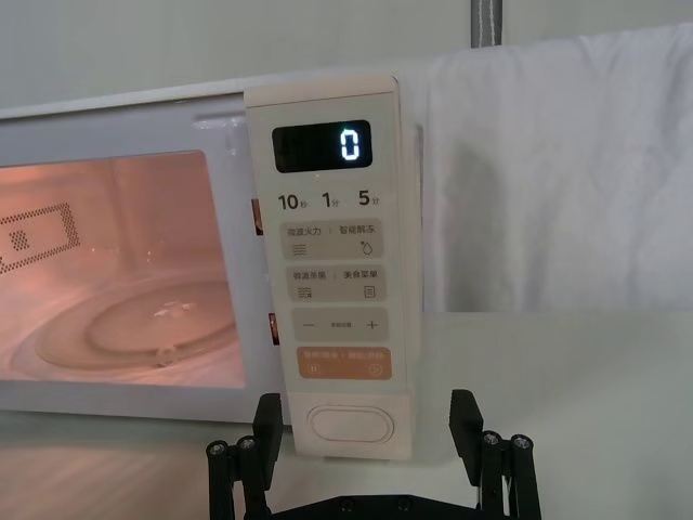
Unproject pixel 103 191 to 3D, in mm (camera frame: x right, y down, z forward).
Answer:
(-314, -92, 548)

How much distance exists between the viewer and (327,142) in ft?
0.721

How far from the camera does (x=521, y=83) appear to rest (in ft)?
1.616

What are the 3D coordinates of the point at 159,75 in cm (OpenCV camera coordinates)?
(-30.7, -30.9, 69.7)

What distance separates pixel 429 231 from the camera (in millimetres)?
576

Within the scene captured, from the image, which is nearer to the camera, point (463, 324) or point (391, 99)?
point (391, 99)

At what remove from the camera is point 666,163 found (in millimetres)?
492

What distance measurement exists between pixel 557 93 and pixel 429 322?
30.3 cm

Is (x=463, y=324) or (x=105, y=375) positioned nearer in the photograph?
(x=105, y=375)

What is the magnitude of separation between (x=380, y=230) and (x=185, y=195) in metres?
0.417

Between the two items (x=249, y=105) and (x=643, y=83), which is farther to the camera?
(x=643, y=83)

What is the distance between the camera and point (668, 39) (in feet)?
1.496

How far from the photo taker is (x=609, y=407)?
13.16 inches

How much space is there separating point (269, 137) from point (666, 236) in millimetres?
524

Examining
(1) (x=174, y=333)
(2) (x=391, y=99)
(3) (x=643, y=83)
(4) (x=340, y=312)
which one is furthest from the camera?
(3) (x=643, y=83)

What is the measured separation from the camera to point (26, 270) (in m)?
0.461

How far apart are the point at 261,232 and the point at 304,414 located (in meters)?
0.124

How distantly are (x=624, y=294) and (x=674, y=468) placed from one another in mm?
322

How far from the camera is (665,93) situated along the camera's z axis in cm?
47.1

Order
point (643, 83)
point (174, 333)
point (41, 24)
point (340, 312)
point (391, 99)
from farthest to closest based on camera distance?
1. point (41, 24)
2. point (643, 83)
3. point (174, 333)
4. point (340, 312)
5. point (391, 99)

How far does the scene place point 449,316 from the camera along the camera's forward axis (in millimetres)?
505

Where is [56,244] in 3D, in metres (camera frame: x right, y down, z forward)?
(-0.342, -0.022, 0.500)

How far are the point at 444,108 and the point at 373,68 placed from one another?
100mm
